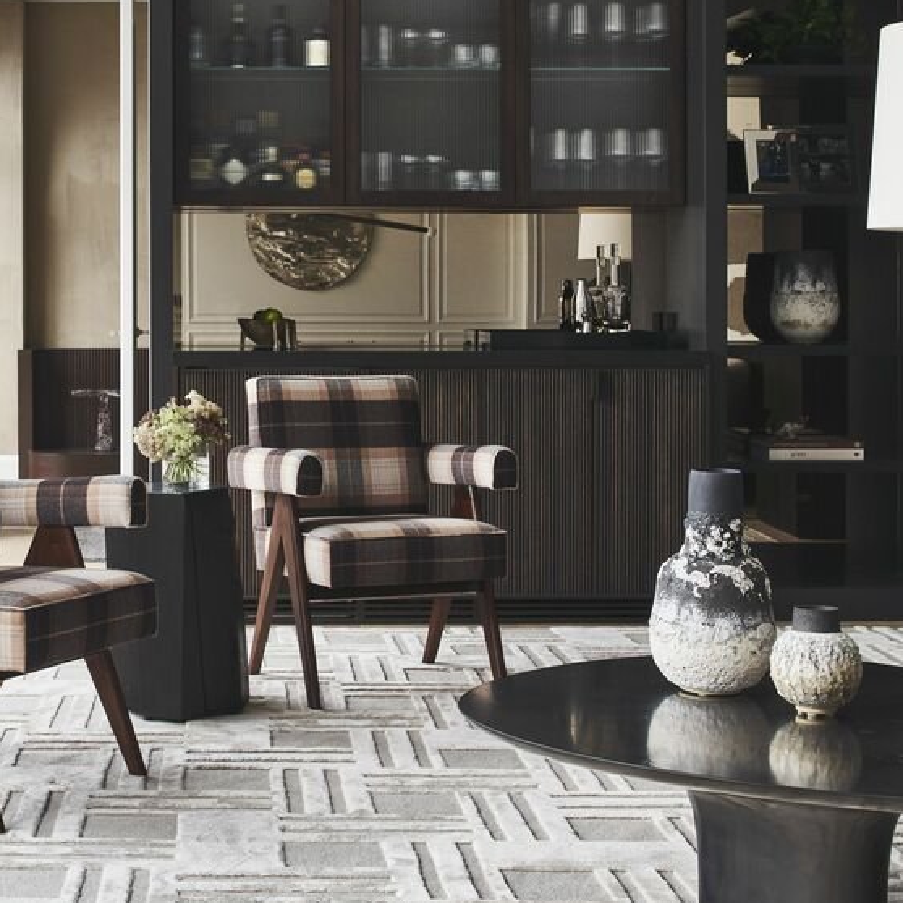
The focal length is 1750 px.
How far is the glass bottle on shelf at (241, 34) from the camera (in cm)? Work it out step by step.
Edge pixels: (235, 3), (240, 67)
Actual span ≈ 20.9 cm
Span in the image = √((240 − 235)² + (67 − 3)²) = 64 px
Depth = focal length × actual span / span in the image = 1750 × 20.9 / 64 = 571.5 cm
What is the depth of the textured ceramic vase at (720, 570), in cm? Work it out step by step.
Edge pixels: (710, 468), (708, 698)
Actual span ≈ 37.0 cm
Span in the image = √((710 − 708)² + (698 − 468)²) = 230 px
Depth = focal length × actual span / span in the image = 1750 × 37.0 / 230 = 281.5 cm
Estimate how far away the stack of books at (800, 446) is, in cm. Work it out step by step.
Edge pixels: (750, 446), (863, 446)
Actual span ≈ 37.3 cm
Span in the image = 863 − 750 = 113 px
Depth = focal length × actual span / span in the image = 1750 × 37.3 / 113 = 577.7 cm
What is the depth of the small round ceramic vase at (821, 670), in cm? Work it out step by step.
Edge pixels: (813, 605), (813, 720)
Actual span ≈ 17.7 cm
Span in the image = 720 − 605 = 115 px
Depth = focal length × actual span / span in the image = 1750 × 17.7 / 115 = 269.3 cm
